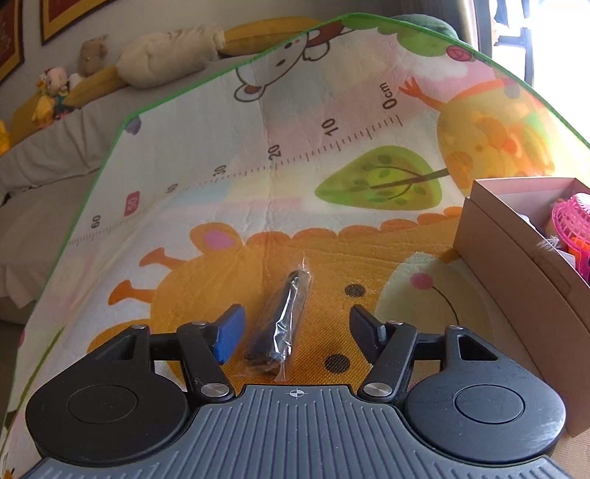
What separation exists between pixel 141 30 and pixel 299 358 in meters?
1.381

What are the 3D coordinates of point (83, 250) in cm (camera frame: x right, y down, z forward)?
(-42.3, 1.4, 43.0)

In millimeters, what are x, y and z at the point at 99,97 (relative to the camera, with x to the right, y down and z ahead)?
(-798, -595, 794)

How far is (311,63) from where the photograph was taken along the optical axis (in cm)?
41.7

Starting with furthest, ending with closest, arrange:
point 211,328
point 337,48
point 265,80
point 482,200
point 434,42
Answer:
point 265,80
point 337,48
point 434,42
point 482,200
point 211,328

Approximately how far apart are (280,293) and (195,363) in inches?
4.11

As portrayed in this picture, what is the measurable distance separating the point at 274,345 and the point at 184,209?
24.5 centimetres

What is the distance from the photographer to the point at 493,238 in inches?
6.48

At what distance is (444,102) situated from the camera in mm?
314

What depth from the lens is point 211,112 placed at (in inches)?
19.63

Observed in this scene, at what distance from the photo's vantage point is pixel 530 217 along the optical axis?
209 millimetres

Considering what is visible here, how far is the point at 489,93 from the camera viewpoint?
0.284 meters

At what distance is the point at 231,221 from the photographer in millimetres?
281

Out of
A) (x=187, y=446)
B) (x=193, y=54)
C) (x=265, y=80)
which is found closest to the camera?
(x=187, y=446)

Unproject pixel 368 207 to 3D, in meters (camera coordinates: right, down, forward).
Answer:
(0.080, -0.039, 0.294)

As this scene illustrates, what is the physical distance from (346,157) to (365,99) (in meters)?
0.102

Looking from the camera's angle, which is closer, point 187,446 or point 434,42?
point 187,446

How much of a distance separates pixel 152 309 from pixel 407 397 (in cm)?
18.4

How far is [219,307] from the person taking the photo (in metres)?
0.186

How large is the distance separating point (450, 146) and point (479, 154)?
43 millimetres

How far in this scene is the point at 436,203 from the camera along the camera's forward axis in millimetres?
292

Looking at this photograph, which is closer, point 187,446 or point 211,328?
point 187,446

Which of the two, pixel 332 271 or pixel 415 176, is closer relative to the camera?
pixel 332 271
